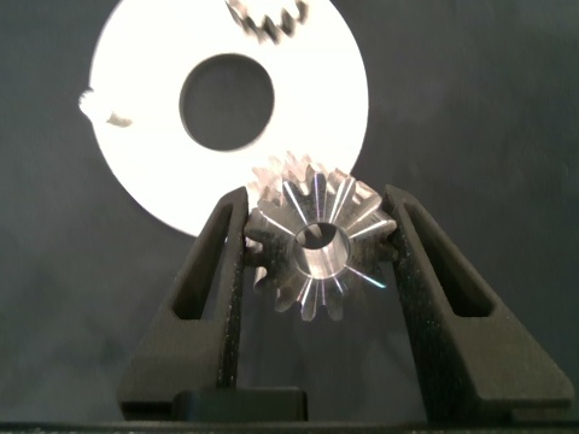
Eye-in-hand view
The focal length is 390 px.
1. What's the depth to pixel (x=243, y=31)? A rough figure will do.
7 inches
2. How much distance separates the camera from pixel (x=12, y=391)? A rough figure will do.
9 inches
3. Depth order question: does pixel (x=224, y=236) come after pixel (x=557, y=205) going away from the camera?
no
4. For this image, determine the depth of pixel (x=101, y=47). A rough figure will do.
8 inches
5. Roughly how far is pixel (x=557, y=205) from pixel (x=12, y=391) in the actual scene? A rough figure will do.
13 inches
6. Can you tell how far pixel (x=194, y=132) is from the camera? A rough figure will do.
8 inches
